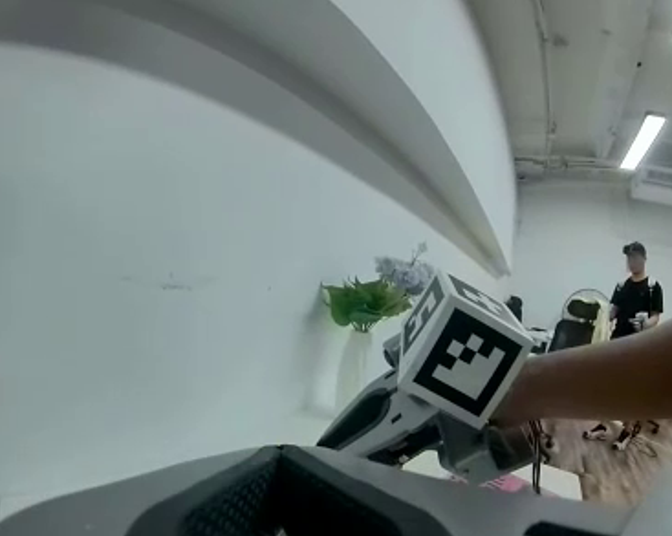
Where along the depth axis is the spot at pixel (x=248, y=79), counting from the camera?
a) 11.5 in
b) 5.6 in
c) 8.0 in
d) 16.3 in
d) 16.3 in
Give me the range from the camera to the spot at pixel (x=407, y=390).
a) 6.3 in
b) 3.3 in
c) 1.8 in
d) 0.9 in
a) 6.3 in
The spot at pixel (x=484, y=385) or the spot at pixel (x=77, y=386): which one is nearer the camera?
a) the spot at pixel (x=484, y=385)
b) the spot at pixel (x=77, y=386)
a) the spot at pixel (x=484, y=385)
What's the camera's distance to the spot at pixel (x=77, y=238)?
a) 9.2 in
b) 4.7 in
a) 9.2 in
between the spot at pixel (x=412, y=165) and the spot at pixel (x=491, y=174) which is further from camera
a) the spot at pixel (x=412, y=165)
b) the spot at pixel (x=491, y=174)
b) the spot at pixel (x=491, y=174)
